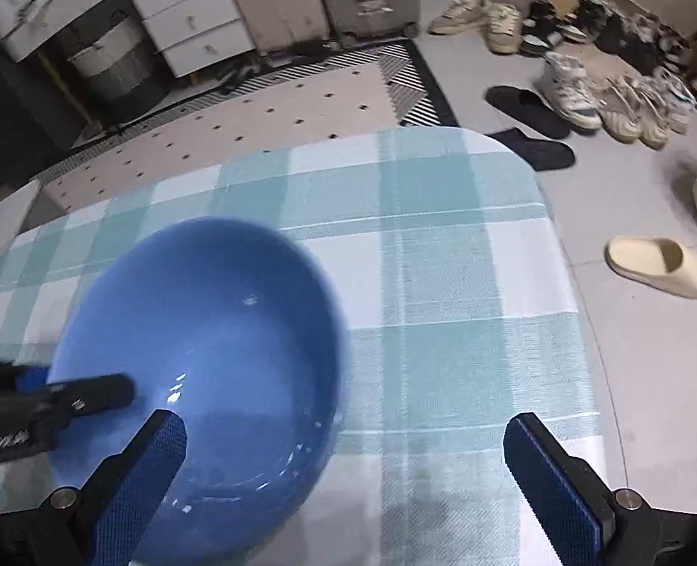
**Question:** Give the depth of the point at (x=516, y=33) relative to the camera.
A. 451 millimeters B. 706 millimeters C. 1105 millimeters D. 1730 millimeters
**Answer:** C. 1105 millimeters

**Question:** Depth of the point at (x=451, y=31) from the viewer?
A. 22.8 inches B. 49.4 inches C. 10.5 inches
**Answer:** B. 49.4 inches

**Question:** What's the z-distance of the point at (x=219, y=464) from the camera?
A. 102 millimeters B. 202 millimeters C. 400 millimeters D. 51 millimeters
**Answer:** B. 202 millimeters

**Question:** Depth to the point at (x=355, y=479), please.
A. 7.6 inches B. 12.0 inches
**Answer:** A. 7.6 inches

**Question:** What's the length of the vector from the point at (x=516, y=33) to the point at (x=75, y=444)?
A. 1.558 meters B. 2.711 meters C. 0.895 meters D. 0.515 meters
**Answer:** A. 1.558 meters

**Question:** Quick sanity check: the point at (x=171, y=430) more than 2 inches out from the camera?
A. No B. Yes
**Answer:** B. Yes

